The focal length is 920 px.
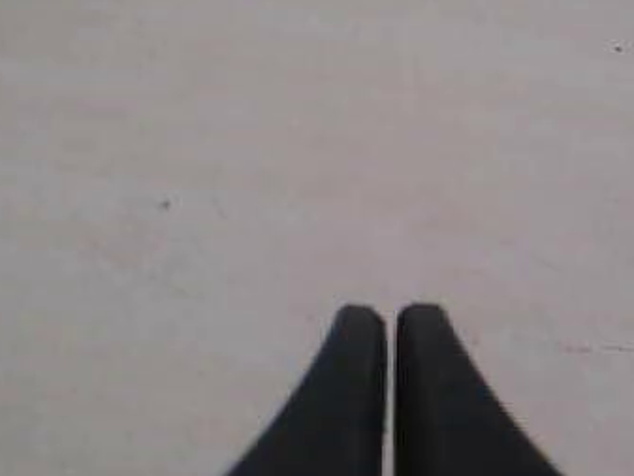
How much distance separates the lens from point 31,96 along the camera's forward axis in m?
0.452

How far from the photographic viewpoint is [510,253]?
0.385 meters

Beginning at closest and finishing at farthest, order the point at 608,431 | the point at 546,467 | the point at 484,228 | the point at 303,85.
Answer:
the point at 546,467, the point at 608,431, the point at 484,228, the point at 303,85

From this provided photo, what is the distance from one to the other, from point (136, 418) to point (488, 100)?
0.242 metres

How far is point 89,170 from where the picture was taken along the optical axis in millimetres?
414

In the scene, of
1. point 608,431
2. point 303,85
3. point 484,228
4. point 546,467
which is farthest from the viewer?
point 303,85

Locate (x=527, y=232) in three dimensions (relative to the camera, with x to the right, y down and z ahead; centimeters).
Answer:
(9.0, -0.2, 39.5)

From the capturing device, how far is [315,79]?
0.473 meters

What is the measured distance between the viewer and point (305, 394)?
0.095m

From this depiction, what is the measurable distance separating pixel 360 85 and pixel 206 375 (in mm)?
195

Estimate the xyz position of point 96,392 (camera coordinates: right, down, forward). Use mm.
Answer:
(-73, 51, 330)

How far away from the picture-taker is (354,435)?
0.285 feet

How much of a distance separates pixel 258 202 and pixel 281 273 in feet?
0.144

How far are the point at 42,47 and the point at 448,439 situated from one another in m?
0.441

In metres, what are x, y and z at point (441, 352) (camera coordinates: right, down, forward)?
(0.014, 0.013, 0.103)

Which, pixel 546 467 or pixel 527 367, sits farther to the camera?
pixel 527 367

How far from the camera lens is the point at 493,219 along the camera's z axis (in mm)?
400

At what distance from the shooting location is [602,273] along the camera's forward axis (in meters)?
0.378

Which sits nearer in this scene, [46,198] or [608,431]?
[608,431]

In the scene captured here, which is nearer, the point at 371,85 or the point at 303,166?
the point at 303,166

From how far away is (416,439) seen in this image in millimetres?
88

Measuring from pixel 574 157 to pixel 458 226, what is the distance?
82 millimetres

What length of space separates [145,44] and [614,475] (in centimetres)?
31.7
